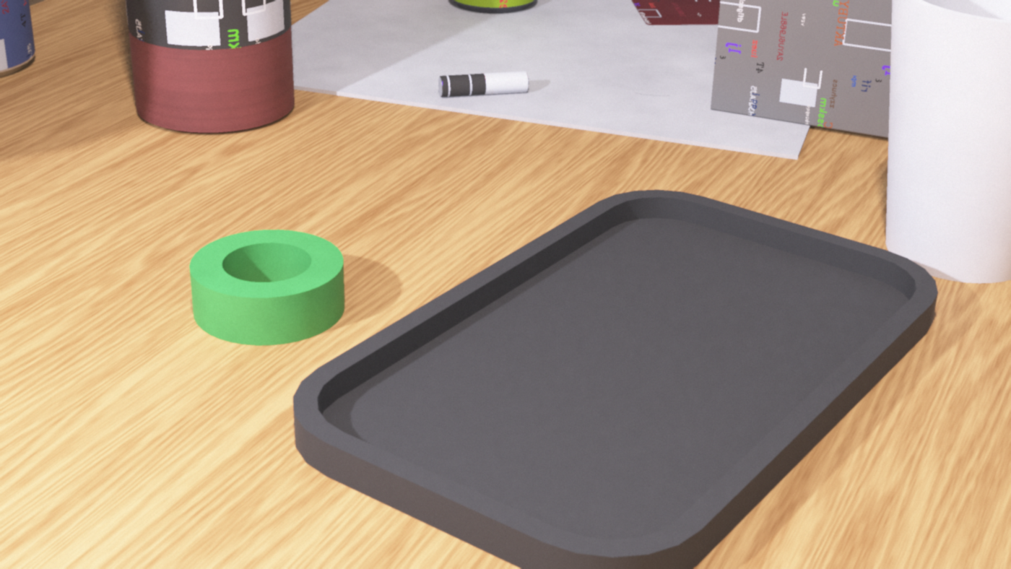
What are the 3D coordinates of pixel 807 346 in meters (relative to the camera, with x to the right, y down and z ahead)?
(0.106, 0.022, 0.525)

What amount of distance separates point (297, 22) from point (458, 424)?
427 millimetres

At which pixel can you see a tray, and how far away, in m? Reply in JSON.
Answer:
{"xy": [616, 382], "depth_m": 0.500}

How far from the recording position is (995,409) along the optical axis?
496 millimetres

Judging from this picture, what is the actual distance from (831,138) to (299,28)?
0.31 m

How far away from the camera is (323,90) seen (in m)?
0.75

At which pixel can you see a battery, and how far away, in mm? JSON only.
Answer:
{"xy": [483, 84], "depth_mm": 738}

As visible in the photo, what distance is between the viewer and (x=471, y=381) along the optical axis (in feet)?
1.63

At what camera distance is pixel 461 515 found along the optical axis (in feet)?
1.39

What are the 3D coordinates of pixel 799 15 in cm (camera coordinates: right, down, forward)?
(13.7, -12.6, 69.6)

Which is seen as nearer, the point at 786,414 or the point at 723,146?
the point at 786,414

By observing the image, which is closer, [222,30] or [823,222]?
[823,222]

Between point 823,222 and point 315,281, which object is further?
point 823,222

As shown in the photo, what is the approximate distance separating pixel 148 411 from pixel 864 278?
0.27m

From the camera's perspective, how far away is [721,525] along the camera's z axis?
425mm

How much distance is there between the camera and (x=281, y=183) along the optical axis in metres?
0.65

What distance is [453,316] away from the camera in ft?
1.74

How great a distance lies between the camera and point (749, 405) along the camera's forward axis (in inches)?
19.24

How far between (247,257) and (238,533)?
150 mm
